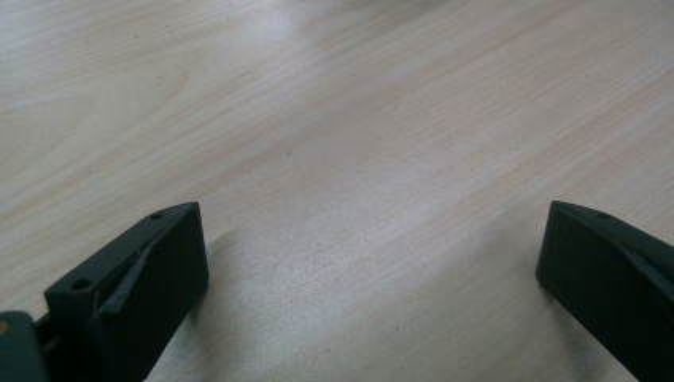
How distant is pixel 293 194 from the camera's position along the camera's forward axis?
110 mm

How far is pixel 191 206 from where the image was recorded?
79 millimetres

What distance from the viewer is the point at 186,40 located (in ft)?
0.46

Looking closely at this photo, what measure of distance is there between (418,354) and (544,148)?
3.16 inches

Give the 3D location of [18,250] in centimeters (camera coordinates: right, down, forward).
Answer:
(-9.4, 1.8, 10.2)

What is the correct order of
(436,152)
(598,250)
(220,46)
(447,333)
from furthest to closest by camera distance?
(220,46) > (436,152) > (447,333) > (598,250)

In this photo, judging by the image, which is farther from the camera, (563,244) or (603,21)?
(603,21)

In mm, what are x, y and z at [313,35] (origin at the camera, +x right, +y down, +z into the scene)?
(-9, -64, 142)

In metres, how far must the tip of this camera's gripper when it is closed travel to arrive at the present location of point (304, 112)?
0.04

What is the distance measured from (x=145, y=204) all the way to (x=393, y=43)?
4.33 inches

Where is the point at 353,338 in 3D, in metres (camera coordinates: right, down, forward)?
(0.005, 0.039, 0.091)

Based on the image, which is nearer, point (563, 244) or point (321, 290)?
point (563, 244)

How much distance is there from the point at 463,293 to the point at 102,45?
0.16 m

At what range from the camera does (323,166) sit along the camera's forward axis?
114 mm

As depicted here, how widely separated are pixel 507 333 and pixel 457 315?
0.01 m

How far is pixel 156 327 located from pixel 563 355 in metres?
0.10

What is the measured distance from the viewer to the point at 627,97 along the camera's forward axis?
0.13 meters

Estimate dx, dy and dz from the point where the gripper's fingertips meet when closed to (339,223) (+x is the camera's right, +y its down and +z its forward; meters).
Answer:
(-0.010, 0.003, -0.007)

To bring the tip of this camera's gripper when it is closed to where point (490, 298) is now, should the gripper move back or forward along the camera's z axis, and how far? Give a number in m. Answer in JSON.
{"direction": "back", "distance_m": 0.017}

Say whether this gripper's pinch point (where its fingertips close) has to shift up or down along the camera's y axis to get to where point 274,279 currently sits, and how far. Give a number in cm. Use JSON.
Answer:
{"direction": "down", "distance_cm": 1.9}

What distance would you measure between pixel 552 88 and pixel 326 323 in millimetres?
118

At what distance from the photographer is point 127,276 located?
0.200ft

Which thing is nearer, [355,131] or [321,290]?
[321,290]

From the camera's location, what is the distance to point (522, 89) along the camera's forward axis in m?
0.13

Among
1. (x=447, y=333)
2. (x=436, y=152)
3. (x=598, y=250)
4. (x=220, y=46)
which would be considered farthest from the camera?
(x=220, y=46)

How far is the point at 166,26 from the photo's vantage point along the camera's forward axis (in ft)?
0.47

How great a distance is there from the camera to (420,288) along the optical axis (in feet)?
0.32
